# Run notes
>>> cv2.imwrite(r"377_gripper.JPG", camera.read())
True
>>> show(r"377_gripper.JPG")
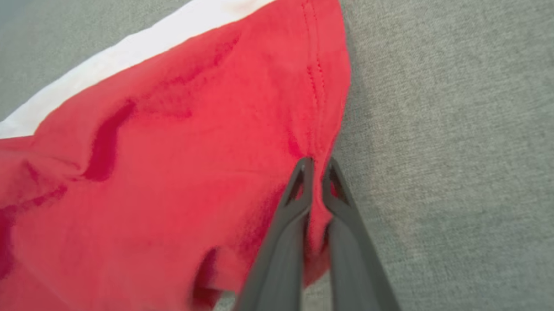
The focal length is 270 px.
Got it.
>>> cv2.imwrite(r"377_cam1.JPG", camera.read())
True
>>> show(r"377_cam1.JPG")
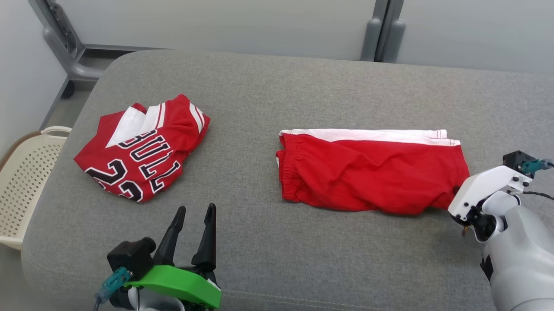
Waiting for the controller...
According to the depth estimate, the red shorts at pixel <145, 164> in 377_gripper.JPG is 15.4 centimetres from the camera.
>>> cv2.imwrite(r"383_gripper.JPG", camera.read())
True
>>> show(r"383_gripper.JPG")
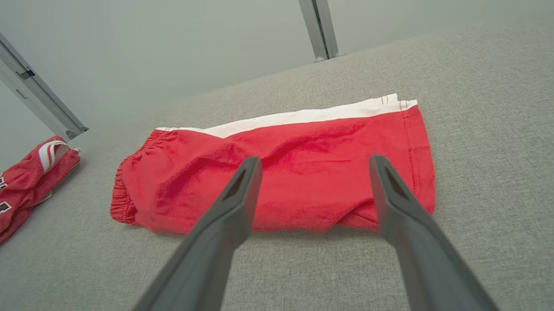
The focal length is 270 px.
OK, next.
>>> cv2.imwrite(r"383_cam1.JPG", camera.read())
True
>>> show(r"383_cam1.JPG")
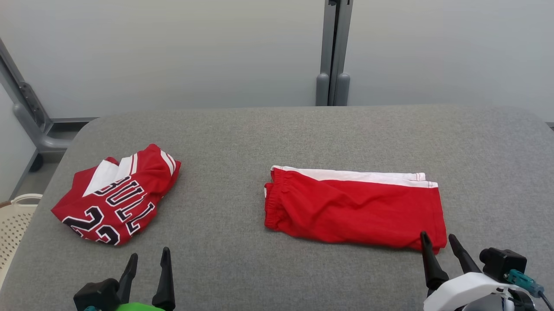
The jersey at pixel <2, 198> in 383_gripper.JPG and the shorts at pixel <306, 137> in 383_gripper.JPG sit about 42.3 centimetres from each other.
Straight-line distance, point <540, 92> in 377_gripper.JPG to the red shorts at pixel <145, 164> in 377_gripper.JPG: 18.8 centimetres.
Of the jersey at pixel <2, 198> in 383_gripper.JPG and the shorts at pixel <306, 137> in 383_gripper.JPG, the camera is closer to the shorts.
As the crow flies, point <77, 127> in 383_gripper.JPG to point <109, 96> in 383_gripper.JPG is 22.2 centimetres.
